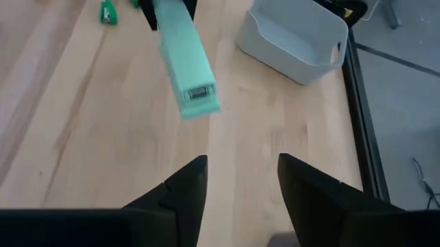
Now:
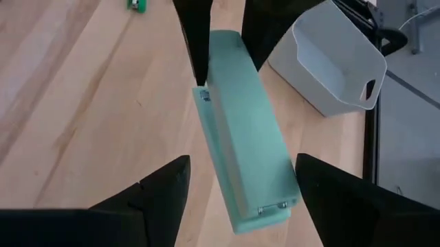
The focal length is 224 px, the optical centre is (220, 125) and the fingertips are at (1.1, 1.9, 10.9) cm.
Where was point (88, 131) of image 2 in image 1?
[82, 131]
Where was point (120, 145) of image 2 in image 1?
[113, 140]
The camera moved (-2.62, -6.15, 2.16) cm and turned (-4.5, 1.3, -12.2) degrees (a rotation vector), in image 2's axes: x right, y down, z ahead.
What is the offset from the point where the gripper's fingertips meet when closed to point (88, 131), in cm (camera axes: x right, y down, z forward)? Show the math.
Same point in image 1: (82, 131)
Lens distortion: small
Without the rotation = (82, 131) rotated by (4.5, -1.3, 12.2) degrees = (78, 83)
Shift in y = 83 - 131 = -48 px
Pixels from centre = 83 - 125 = -42 px
Depth = (focal length * move down - pixels from centre * move ahead) / shift = (224 * (-6.15) - (-42) * 2.16) / (-48) = (-1377.6 - (-90.72)) / (-48) = -1286.88 / (-48) = 26.8 cm
Right of the camera ≈ -16.0 cm
Down from the camera ≈ 0.7 cm
From the fingertips = (right, down, depth) - fingertips = (-16.0, 0.7, 26.8) - (1.1, 1.9, 10.9) = (-17.1, -1.2, 15.9) cm
Between the fingers? no
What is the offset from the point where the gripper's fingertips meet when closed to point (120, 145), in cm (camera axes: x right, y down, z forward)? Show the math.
Same point in image 1: (113, 140)
Lens distortion: small
Without the rotation = (113, 140) rotated by (4.5, -1.3, 12.2) degrees = (108, 99)
Shift in y = 99 - 145 = -46 px
Pixels from centre = 99 - 125 = -26 px
Depth = (focal length * move down - pixels from centre * move ahead) / shift = (224 * (-6.15) - (-26) * 2.16) / (-46) = (-1377.6 - (-56.16)) / (-46) = -1321.44 / (-46) = 28.7 cm
Right of the camera = (x - centre x) * depth / focal length = (120 - 220) * 28.7 / 224 = -12.8 cm
Down from the camera = (y - centre y) * depth / focal length = (145 - 125) * 28.7 / 224 = 2.6 cm
From the fingertips = (right, down, depth) - fingertips = (-12.8, 2.6, 28.7) - (1.1, 1.9, 10.9) = (-13.9, 0.7, 17.8) cm
Between the fingers? no
